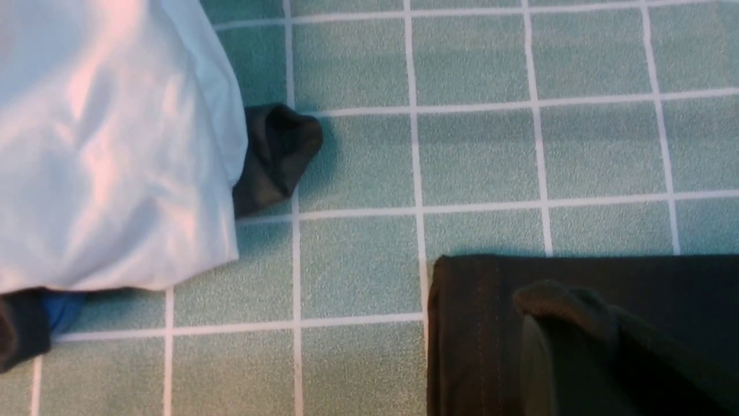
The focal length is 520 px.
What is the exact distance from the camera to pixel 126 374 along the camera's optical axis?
18.6cm

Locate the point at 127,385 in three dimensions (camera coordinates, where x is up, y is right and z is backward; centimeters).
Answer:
(-6.0, -8.6, -18.5)

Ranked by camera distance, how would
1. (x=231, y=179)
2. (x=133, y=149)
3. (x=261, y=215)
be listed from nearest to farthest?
(x=133, y=149) → (x=231, y=179) → (x=261, y=215)

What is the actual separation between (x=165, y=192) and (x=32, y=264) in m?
0.040

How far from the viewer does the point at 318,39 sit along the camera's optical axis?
0.207 m

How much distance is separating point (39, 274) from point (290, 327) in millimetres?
79

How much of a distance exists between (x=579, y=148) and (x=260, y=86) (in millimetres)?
124

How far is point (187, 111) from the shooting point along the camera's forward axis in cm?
15.9

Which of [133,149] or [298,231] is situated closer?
[133,149]

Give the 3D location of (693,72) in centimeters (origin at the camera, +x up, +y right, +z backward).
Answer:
(5.5, 12.4, -20.2)

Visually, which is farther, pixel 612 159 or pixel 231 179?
pixel 612 159

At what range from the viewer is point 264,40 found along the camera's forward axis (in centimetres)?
20.6

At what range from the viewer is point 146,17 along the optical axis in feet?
0.497

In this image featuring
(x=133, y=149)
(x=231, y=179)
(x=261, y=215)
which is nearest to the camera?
(x=133, y=149)

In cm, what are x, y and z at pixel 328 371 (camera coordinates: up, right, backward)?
(-5.6, -1.5, -18.5)

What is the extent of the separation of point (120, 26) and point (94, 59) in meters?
0.012

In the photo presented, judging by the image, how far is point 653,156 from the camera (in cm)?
19.6

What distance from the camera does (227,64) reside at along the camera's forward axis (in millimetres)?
178

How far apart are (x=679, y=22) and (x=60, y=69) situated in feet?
0.715

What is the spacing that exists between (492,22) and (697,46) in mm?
80

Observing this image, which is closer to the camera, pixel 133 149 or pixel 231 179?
pixel 133 149

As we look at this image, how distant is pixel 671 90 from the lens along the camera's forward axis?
0.659ft

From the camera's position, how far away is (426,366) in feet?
0.607
